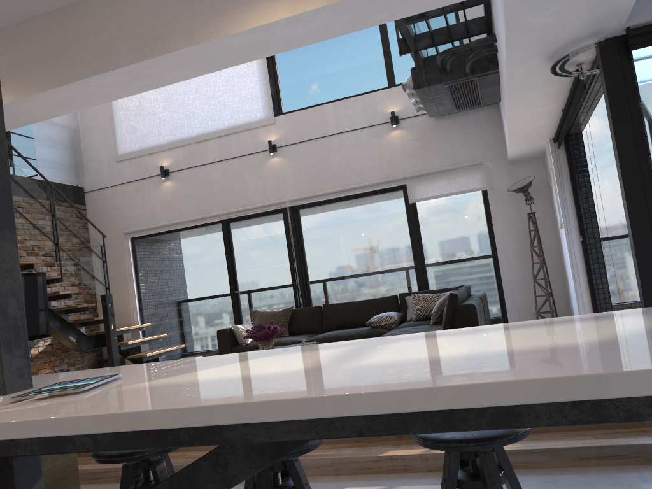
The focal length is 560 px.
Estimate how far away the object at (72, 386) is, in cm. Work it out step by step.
Opposite edges: (16, 395), (114, 380)
Physical span ~ 25.8 cm
Span in pixels = sqrt((114 - 16)**2 + (395 - 380)**2) = 99 px
Distance = focal length * physical span / span in pixels = 560 * 25.8 / 99 = 145.9 cm
